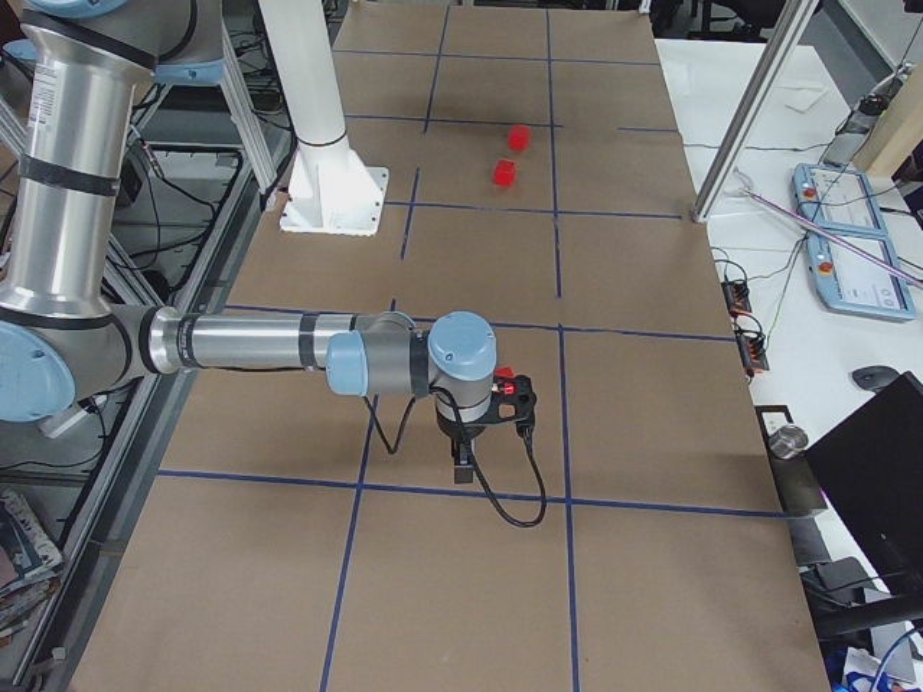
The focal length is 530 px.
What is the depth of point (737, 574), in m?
0.93
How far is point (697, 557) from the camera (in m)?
0.95
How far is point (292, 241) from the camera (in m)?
1.40
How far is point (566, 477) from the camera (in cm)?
103.4
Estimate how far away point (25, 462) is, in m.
1.81
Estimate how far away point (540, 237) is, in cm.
140.8
